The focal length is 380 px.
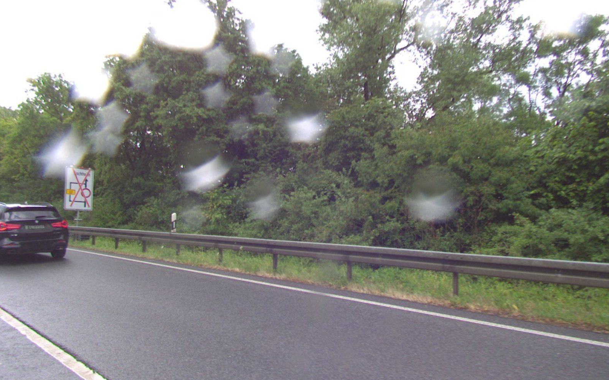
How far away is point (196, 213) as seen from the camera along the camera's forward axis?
43.4ft

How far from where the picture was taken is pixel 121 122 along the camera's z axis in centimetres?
1779

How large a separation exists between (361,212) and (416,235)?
4.69ft

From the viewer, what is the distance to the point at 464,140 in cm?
924

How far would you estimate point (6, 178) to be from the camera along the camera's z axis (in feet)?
111

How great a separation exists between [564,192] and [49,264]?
1225cm

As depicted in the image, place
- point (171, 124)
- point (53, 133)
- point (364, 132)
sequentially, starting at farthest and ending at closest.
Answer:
point (53, 133), point (171, 124), point (364, 132)

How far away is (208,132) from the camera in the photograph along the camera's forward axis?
15.9m

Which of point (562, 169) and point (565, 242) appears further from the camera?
point (562, 169)

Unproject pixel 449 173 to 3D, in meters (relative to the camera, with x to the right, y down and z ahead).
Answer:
(3.28, -0.36, 8.72)

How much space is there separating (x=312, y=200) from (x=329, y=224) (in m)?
2.32

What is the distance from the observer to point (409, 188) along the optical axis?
9.28 metres

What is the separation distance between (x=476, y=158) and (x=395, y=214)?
229cm

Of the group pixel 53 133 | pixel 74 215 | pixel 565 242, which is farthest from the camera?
pixel 53 133

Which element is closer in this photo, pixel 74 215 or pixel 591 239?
pixel 591 239

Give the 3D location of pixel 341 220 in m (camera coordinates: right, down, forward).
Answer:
(0.97, 0.78, 9.94)

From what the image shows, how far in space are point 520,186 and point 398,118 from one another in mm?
5088

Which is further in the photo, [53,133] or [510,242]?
[53,133]

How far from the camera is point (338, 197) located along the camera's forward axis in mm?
9737

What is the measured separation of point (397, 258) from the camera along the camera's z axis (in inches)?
261

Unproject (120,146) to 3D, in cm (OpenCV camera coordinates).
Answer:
(-980, -227, 2008)

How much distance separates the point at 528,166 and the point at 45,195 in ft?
101

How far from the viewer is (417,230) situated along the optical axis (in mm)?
8882
